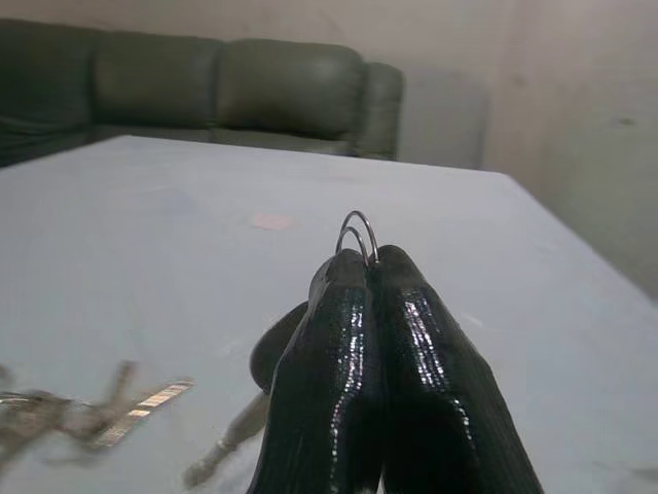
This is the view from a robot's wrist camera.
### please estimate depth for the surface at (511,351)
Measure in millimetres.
280 millimetres

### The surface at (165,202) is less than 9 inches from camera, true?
no

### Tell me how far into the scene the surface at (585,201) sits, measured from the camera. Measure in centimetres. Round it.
92 centimetres

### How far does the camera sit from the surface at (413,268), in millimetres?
87 millimetres

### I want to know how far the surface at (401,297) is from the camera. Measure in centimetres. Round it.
7 centimetres

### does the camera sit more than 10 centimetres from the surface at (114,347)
yes

